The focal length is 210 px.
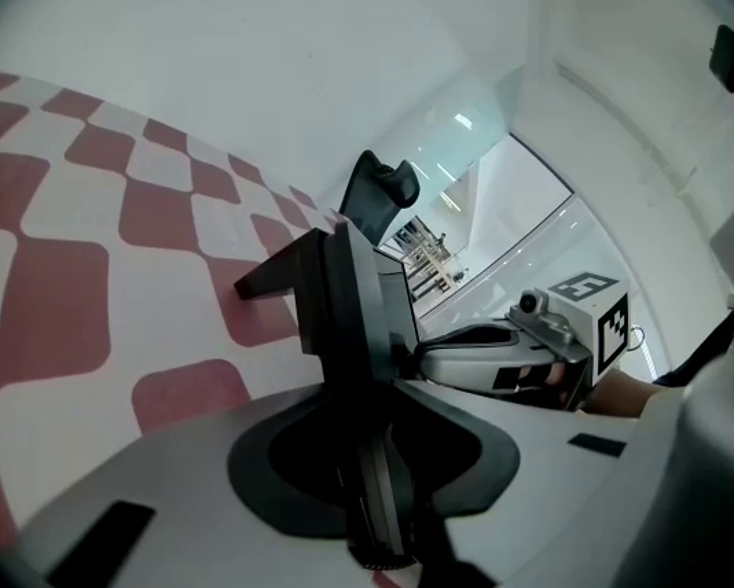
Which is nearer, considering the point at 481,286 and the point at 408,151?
the point at 408,151

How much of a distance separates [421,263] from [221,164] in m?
3.624

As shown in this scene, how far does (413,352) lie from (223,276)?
0.166m

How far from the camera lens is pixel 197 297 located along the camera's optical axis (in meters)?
0.122

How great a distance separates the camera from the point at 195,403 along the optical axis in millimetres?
87

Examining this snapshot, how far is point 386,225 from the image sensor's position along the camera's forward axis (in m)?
1.204

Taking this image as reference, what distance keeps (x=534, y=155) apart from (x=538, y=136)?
20.6 centimetres

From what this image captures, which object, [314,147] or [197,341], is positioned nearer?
[197,341]

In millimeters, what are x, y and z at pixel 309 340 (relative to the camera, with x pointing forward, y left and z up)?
(112, 31, -26)

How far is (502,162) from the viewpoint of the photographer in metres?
1.968

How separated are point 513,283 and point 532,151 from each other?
4.379 ft

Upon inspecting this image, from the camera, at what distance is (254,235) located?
0.213 metres

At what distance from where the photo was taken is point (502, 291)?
1.740 m

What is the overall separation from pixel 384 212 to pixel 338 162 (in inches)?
15.52

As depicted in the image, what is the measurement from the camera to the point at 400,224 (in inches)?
79.86

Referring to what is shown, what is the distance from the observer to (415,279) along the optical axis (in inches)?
148.12

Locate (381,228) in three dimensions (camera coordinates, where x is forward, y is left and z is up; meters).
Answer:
(1.173, -0.084, 0.383)

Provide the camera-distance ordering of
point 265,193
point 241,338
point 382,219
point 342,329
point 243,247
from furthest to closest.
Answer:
1. point 382,219
2. point 265,193
3. point 243,247
4. point 241,338
5. point 342,329

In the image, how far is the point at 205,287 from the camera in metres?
0.132

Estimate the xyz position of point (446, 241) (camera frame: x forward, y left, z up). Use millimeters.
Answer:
(3469, -1407, 933)

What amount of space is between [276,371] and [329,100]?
1077 mm

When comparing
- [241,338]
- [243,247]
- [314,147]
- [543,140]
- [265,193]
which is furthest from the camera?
[543,140]

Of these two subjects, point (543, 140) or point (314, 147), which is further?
point (543, 140)
